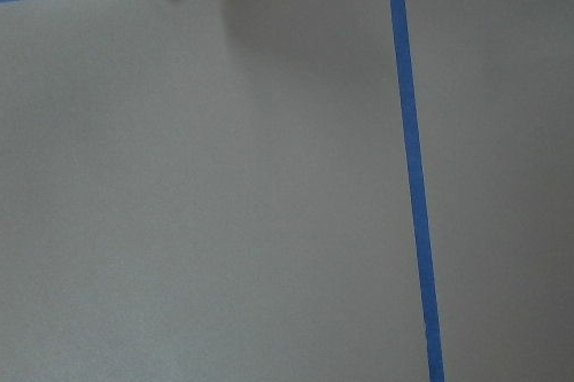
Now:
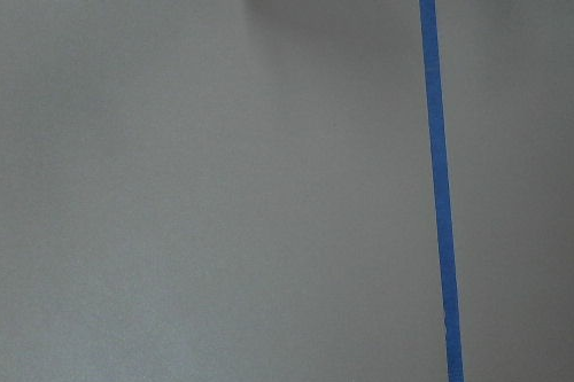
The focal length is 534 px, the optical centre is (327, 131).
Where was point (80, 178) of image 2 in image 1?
[69, 202]
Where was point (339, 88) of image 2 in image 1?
[317, 110]
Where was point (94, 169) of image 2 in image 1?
[83, 193]
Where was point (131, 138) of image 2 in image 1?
[118, 162]
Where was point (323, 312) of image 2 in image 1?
[307, 327]
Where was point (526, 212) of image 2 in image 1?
[501, 225]
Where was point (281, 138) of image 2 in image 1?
[263, 159]
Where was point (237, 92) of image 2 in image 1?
[219, 115]
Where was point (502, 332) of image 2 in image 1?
[481, 342]
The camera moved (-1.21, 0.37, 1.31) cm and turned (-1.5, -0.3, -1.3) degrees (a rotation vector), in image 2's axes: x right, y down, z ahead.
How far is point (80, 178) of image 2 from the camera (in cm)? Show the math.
Match in image 1: (69, 202)
Lens distortion: small
Corrected for the turn = (69, 202) rotated by (1.5, 0.3, 1.3) degrees = (72, 182)
Parallax in x = 72 - 80 = -8 px, too small to triangulate
Estimated depth ≈ 35.4 cm
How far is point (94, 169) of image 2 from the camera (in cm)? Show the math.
Match in image 1: (83, 193)
Lens distortion: small
Corrected for the turn = (83, 193) rotated by (1.5, 0.3, 1.3) degrees = (86, 173)
Parallax in x = 86 - 94 = -8 px, too small to triangulate
Estimated depth ≈ 35.3 cm
